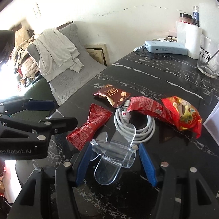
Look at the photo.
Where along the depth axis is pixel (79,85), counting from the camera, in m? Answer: 0.710 metres
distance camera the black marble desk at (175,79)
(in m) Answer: 0.189 metres
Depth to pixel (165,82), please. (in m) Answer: 0.187 metres
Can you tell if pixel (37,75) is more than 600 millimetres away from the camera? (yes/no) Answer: Yes
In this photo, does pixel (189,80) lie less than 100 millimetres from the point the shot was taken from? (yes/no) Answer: No
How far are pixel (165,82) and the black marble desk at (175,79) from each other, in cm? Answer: 3.3 centimetres
